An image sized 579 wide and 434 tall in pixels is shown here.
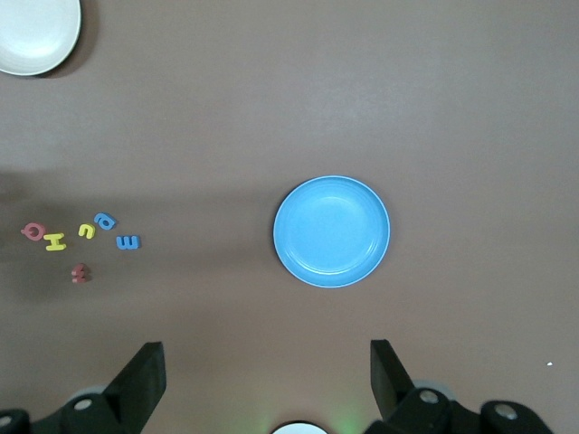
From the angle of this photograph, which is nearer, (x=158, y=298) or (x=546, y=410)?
(x=158, y=298)

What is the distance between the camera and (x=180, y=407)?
696 mm

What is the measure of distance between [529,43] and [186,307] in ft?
2.40

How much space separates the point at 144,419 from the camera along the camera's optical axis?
0.13 m

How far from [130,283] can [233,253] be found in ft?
0.66

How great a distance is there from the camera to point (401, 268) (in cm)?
63.2

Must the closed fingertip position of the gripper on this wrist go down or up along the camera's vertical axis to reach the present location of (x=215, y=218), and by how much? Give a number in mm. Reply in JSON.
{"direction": "up", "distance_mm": 60}

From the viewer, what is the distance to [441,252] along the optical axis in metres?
0.62

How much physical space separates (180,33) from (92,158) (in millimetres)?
255

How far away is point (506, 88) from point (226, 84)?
45.5 cm

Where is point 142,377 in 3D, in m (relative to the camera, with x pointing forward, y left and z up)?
(0.126, 0.054, -0.058)

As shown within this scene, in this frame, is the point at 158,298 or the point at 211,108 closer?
the point at 211,108

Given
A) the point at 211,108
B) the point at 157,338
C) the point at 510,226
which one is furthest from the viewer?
the point at 157,338

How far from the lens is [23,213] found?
24.07 inches

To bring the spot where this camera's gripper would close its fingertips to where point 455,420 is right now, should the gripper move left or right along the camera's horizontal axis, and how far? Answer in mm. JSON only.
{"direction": "right", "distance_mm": 57}

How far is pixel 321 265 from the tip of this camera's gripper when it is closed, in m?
0.47

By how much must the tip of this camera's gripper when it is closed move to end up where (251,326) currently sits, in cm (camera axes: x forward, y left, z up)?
(49.3, 6.3, -14.4)

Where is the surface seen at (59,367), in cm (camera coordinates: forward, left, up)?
(67.7, 45.3, -29.2)

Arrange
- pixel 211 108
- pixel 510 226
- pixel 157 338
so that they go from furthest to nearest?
pixel 157 338 → pixel 510 226 → pixel 211 108

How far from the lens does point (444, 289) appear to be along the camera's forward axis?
64.0cm

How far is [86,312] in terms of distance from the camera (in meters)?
0.65

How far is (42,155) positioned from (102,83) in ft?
0.54

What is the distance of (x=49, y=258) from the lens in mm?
629

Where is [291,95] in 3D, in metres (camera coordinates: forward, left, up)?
(0.569, -0.001, 0.200)

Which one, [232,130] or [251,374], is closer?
[232,130]

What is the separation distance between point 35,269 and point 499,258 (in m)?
0.84

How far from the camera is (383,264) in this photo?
630mm
